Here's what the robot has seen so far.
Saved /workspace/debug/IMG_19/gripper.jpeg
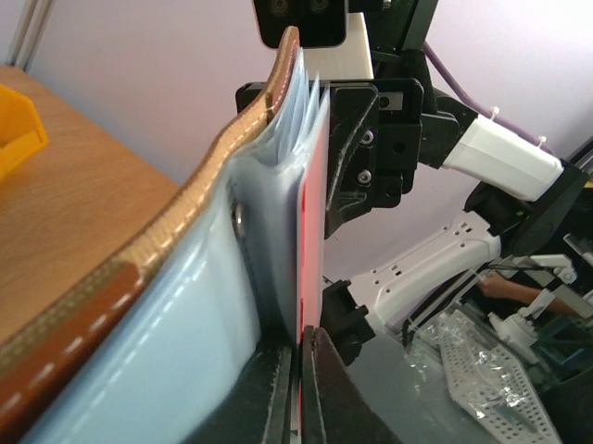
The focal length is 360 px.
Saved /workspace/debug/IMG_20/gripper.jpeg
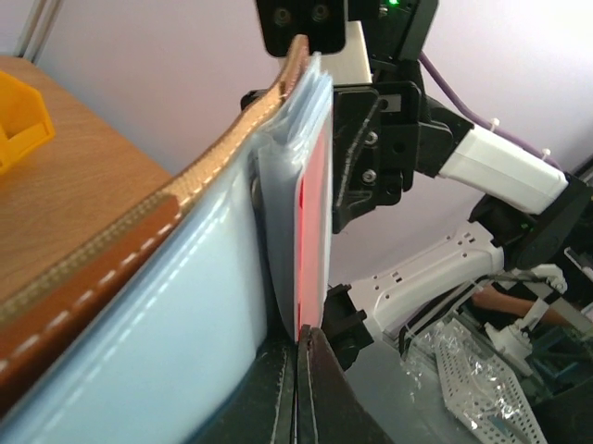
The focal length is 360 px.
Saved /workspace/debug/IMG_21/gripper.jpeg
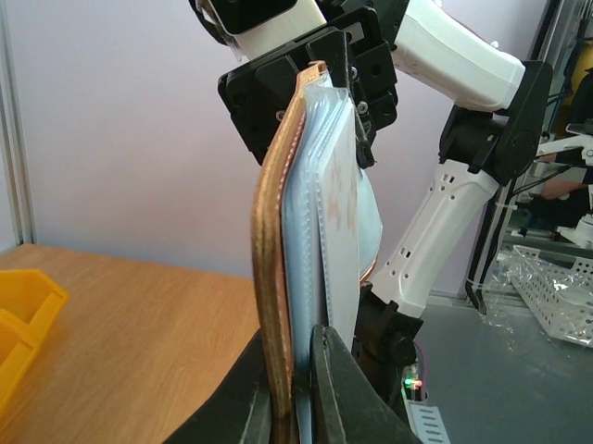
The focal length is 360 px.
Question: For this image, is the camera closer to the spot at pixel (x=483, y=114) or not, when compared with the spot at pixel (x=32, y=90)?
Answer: yes

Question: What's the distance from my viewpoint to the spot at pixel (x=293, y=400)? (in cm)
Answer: 7.5 centimetres.

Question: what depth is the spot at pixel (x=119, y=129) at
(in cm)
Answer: Around 73.0 centimetres.

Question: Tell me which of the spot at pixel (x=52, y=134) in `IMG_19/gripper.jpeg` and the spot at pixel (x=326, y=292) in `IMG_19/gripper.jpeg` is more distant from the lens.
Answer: The spot at pixel (x=52, y=134) in `IMG_19/gripper.jpeg` lies farther out.

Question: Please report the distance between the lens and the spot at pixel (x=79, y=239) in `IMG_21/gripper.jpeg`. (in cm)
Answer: Maybe 82.0 centimetres.

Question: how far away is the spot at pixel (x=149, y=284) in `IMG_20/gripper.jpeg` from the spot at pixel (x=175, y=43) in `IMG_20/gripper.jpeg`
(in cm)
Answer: It's about 75.8 centimetres.

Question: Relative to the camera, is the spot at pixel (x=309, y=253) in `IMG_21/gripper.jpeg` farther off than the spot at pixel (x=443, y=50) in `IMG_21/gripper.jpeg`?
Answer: no

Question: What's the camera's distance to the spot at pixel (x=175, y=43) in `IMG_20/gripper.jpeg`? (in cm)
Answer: About 69.3 centimetres.

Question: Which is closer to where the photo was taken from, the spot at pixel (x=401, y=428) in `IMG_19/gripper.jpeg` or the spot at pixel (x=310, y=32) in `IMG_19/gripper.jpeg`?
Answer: The spot at pixel (x=310, y=32) in `IMG_19/gripper.jpeg` is nearer the lens.

